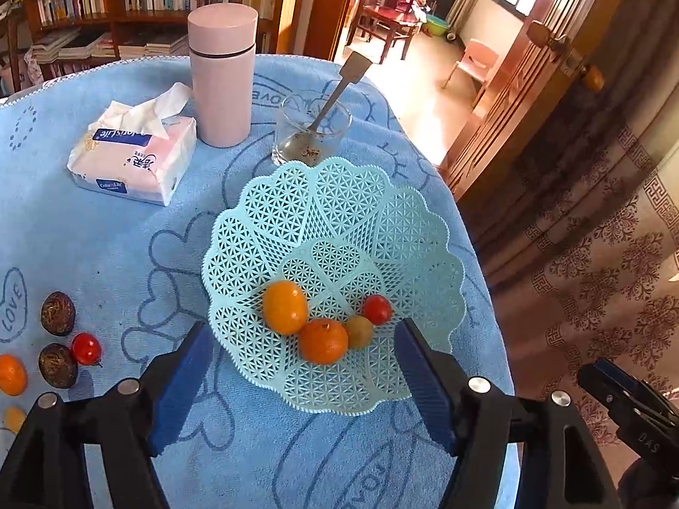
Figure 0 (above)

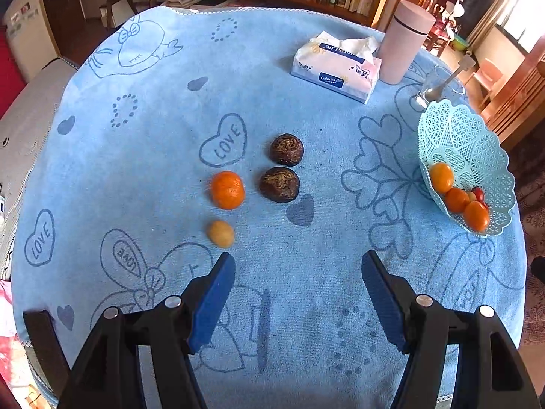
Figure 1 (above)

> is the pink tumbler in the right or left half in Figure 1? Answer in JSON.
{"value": "right"}
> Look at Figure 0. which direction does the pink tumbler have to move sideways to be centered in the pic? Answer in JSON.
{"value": "right"}
